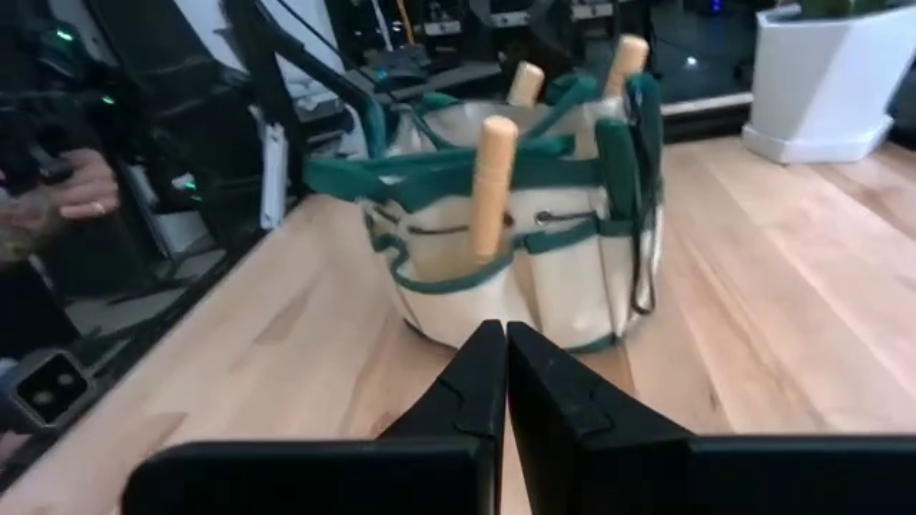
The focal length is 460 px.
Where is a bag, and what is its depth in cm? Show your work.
Location: (567, 281)
Opposite edges: (363, 218), (662, 212)
Size in pixels = √((662 - 363)² + (218 - 212)²) = 299 px
Real size ≈ 17.7 cm
Distance from the camera = focal length × real size / size in pixels = 460 × 17.7 / 299 = 27.2 cm
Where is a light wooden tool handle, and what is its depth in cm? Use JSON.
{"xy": [631, 55], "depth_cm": 27.9}
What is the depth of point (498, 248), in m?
0.256
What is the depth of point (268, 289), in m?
0.471
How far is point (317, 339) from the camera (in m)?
0.380
